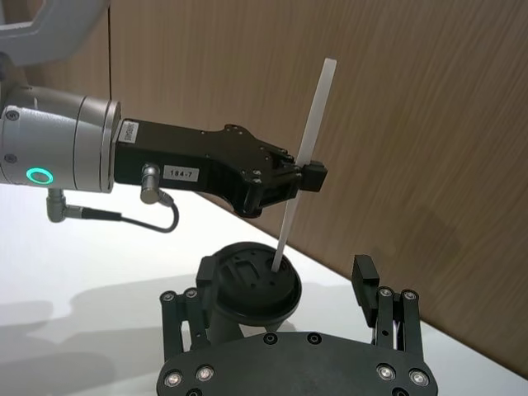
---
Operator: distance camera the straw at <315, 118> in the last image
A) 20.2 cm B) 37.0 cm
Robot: A) 20.2 cm
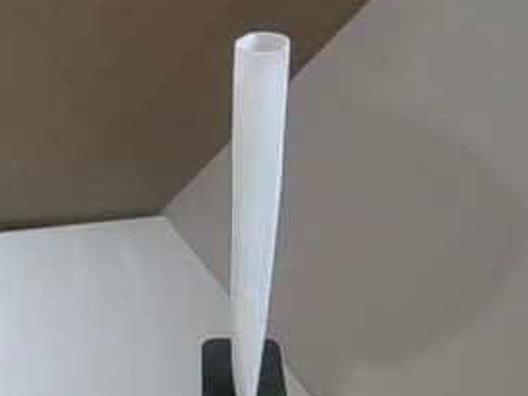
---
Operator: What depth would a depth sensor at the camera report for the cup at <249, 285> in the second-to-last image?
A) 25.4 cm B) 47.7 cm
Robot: A) 25.4 cm
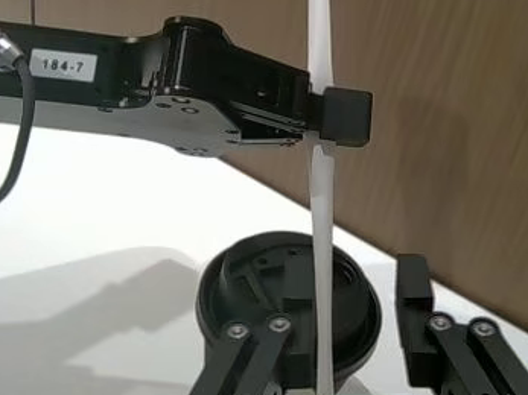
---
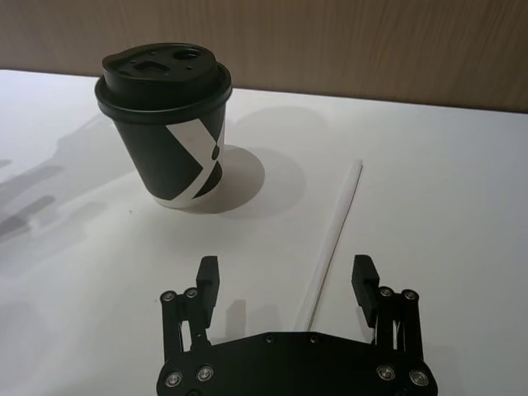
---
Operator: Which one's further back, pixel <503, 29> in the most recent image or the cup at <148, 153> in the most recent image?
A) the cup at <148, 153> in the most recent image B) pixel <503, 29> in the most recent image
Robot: B) pixel <503, 29> in the most recent image
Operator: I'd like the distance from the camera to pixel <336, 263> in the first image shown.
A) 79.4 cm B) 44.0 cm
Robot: B) 44.0 cm
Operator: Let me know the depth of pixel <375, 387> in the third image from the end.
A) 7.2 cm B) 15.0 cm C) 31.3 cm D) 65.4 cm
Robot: D) 65.4 cm
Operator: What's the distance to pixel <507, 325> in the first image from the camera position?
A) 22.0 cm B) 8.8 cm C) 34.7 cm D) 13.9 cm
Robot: C) 34.7 cm
